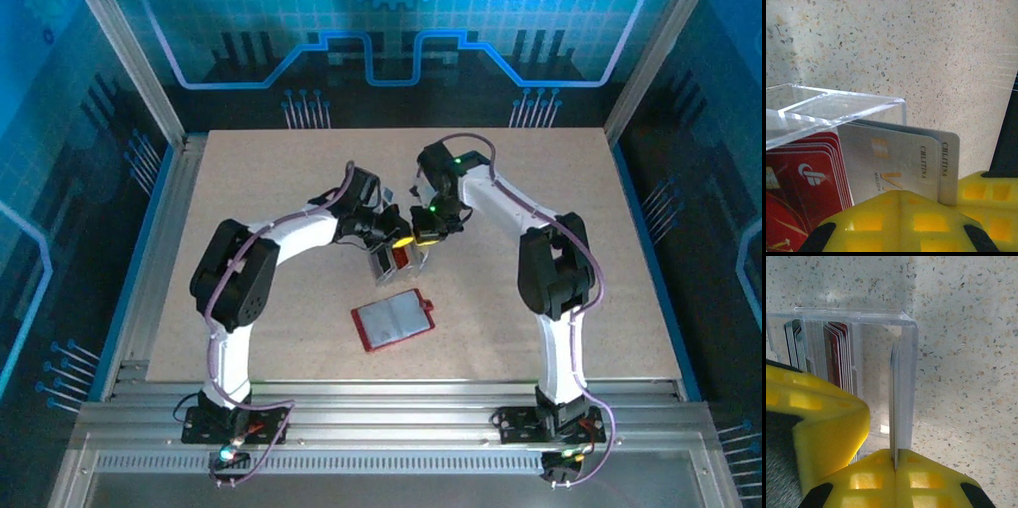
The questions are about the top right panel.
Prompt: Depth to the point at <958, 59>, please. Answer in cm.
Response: 25.7 centimetres

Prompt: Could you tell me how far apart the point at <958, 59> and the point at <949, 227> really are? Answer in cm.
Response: 23.6 centimetres

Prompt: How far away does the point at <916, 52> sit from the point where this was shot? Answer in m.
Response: 0.191 metres

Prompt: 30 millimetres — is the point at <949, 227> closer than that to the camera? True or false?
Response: false

